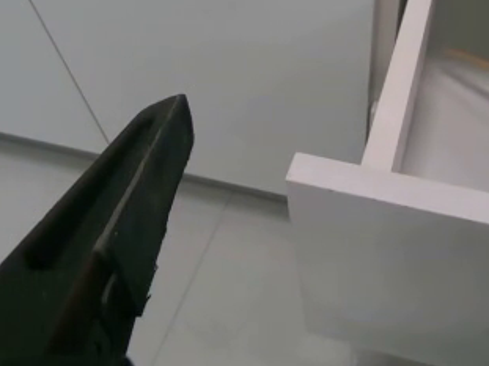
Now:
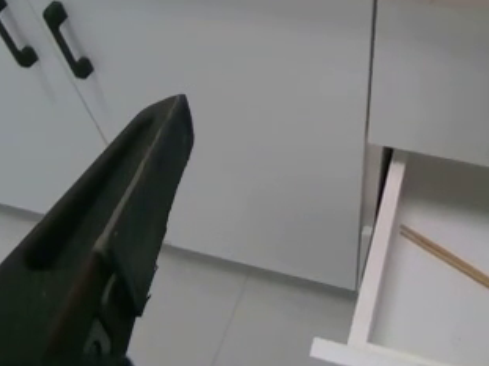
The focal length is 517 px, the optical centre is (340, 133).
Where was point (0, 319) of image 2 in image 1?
on the gripper
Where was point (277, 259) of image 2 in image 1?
[260, 172]
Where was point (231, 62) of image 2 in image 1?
out of view
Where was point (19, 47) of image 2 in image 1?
out of view
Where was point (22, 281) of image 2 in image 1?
on the gripper
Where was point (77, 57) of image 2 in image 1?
out of view
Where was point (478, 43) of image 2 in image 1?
out of view
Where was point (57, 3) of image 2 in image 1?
out of view
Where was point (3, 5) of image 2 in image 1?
out of view
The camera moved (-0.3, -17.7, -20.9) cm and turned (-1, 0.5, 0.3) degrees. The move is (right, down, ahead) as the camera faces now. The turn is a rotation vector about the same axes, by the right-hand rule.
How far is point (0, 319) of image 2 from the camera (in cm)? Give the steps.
Match in image 1: it moves with the camera, so can't triangulate
Depth by eye ≈ 6.9 cm
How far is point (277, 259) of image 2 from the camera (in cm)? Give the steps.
Match in image 1: (260, 172)
Lens distortion: small
Corrected for the turn = (260, 172) rotated by (1, -0.5, -0.3) degrees = (256, 163)
Disparity in y = 163 - 259 = -96 px
Pixels from centre = 163 - 133 = 30 px
Depth = (focal length · move down - pixels from centre · move ahead) / disparity = (517 · (-17.7) - 30 · (-20.9)) / (-96) = (-9150.9 - (-627)) / (-96) = -8523.9 / (-96) = 88.8 cm
